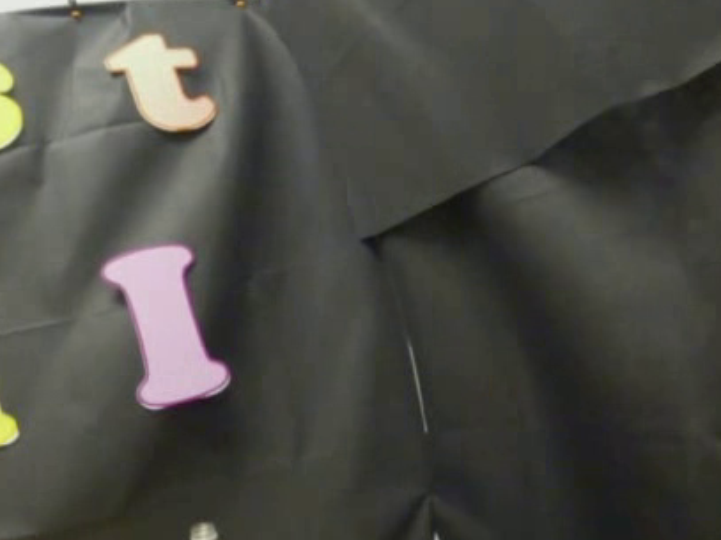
quick check: the spot at (73, 482) or the spot at (195, 80) closer to cam?
the spot at (73, 482)
Check: the spot at (71, 62) nearer than 220 centimeters to camera? Answer yes or no.
yes
What's the z-distance of the spot at (321, 328) from the camera in cm?
approximately 111 centimeters
So how far away from us is the spot at (310, 273) in this picture in cm?
approximately 114 centimeters
Depth of the spot at (360, 128) from the viewer in cm?
approximately 115 centimeters
Estimate the distance that separates the spot at (321, 328) and the spot at (399, 484). Answer in cm.
approximately 38 centimeters
